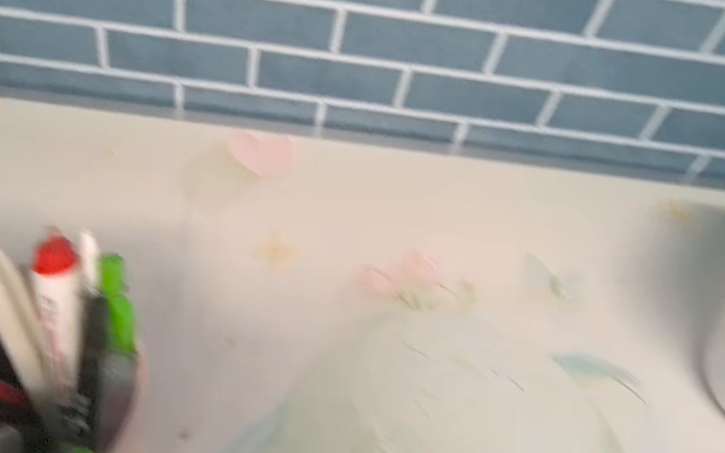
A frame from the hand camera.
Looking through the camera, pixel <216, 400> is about 32 centimeters away.
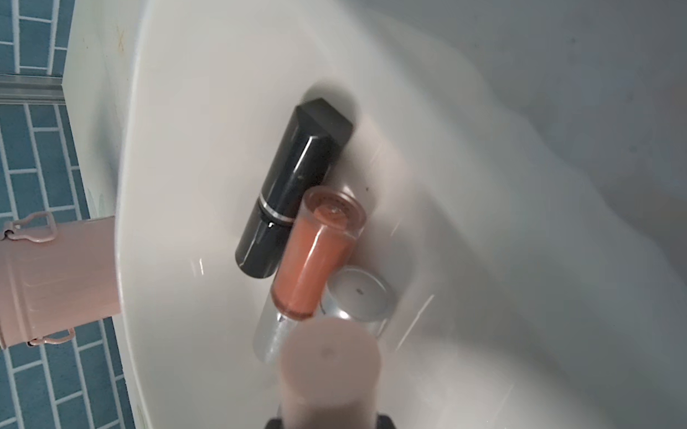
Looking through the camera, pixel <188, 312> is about 16 centimeters away.
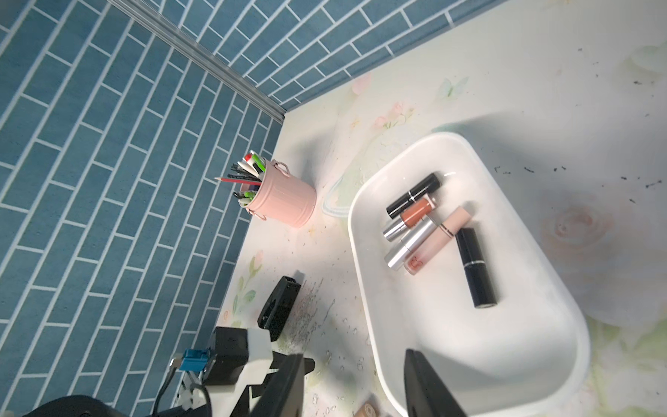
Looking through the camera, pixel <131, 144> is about 62 centimeters away.
